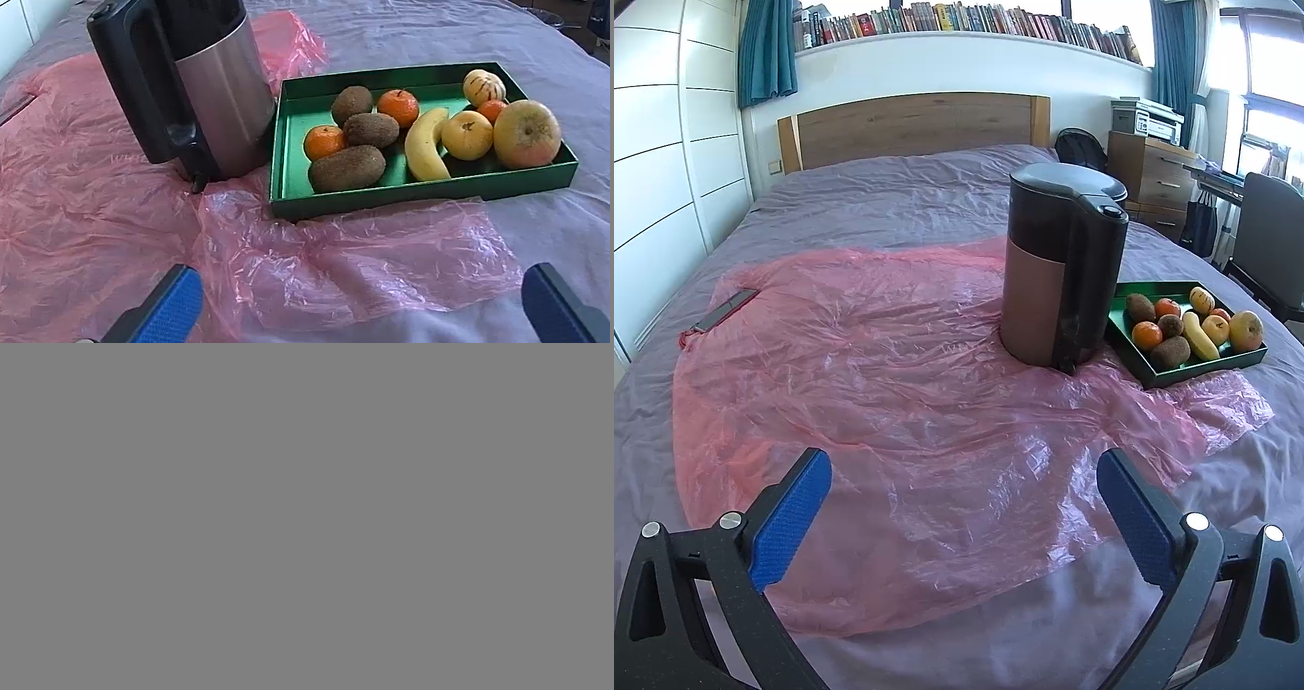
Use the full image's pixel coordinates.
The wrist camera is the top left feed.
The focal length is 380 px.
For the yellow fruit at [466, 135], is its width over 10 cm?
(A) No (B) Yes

A

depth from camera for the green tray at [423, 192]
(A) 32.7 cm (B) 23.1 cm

A

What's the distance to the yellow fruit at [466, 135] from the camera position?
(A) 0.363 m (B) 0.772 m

A

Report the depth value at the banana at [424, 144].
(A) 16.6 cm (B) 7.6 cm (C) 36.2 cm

C

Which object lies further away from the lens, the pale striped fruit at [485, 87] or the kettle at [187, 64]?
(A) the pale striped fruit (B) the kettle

A

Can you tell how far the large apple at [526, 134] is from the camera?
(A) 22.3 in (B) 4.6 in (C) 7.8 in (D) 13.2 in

D

